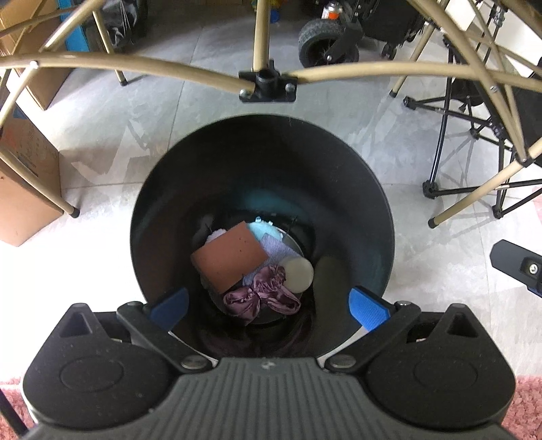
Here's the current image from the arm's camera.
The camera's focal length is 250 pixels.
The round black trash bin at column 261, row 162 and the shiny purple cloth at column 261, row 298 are 8.4 inches apart.
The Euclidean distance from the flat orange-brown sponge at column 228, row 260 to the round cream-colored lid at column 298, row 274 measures 4.8 inches.
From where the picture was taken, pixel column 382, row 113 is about 24.2 inches away.
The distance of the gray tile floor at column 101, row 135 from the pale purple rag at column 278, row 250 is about 21.3 inches.
